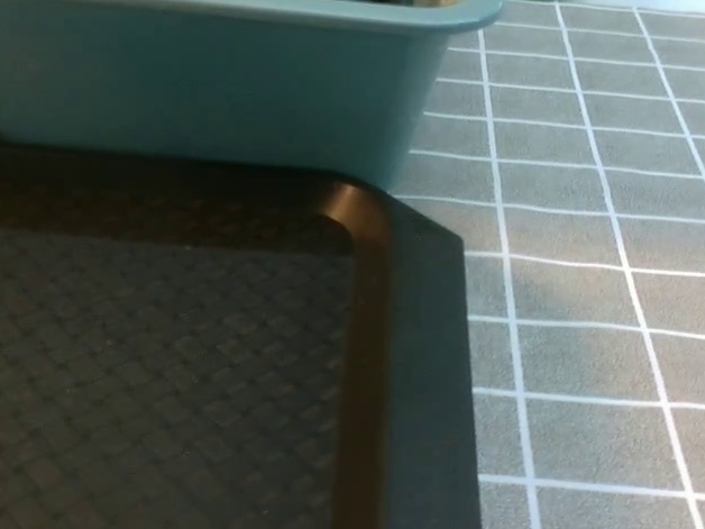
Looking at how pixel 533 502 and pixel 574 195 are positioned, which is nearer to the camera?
pixel 533 502

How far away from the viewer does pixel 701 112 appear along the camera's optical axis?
51.9cm

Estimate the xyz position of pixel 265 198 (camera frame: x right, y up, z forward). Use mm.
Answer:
(-34, 26, 409)

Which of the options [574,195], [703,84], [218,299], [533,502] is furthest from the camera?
[703,84]

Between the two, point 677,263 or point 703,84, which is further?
point 703,84

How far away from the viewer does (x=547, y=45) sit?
1.882 feet

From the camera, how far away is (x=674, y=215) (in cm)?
43.4

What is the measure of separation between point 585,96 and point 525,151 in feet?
0.24

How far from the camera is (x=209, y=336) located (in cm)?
34.4

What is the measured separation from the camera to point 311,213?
0.41 meters

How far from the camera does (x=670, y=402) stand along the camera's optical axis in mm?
336

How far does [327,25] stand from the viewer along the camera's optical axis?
13.96 inches

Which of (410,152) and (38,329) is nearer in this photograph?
(38,329)

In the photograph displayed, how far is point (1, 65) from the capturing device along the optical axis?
389 millimetres

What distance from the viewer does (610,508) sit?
0.30 metres

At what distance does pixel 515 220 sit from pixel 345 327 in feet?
0.35

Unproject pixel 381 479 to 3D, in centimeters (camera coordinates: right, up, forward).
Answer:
(0.8, -5.7, 26.6)

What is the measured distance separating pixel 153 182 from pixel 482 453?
0.18m

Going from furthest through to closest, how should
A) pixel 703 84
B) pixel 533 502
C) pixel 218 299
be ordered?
pixel 703 84 → pixel 218 299 → pixel 533 502

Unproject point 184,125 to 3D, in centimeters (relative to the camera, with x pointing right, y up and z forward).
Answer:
(-6.5, 5.4, 40.5)

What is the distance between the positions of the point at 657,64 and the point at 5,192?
0.35m

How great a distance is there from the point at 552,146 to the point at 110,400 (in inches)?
9.96

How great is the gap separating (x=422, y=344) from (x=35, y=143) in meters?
0.20
